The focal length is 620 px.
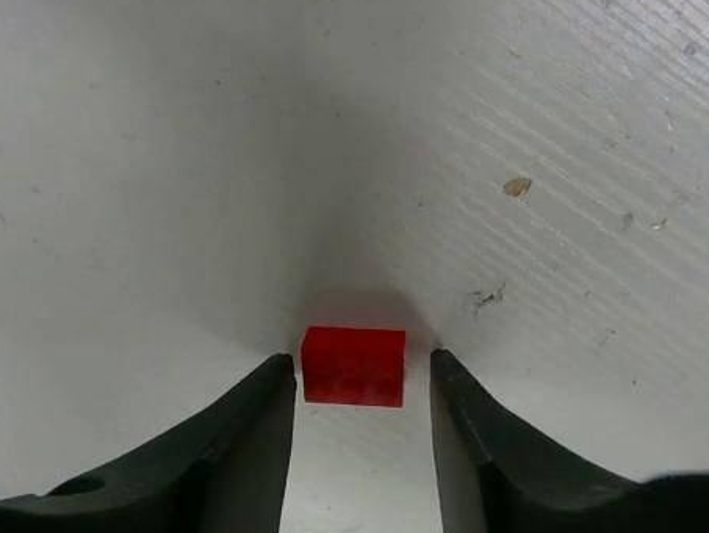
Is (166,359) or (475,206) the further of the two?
(166,359)

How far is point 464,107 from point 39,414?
141 millimetres

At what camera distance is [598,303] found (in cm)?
13.7

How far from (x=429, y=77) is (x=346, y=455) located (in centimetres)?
10.0

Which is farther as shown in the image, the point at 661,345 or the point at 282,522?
the point at 282,522

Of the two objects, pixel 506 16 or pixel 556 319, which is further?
pixel 556 319

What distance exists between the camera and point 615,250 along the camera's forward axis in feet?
0.430

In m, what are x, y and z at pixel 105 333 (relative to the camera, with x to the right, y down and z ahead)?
(-0.063, 0.017, 0.159)

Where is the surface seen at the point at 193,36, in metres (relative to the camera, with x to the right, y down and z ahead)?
(-0.032, -0.045, 0.125)

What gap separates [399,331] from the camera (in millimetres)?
147

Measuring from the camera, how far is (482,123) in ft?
0.407

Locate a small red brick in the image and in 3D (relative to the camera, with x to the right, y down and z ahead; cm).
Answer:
(352, 366), at (0.0, 2.3, 14.1)

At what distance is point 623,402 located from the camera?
0.483 ft

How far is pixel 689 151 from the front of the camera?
0.395 feet

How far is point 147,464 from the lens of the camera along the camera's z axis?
8.3 cm

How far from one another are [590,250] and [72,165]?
0.379ft

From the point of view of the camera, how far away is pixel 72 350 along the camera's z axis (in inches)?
6.42

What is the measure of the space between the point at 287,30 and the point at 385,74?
0.068ft
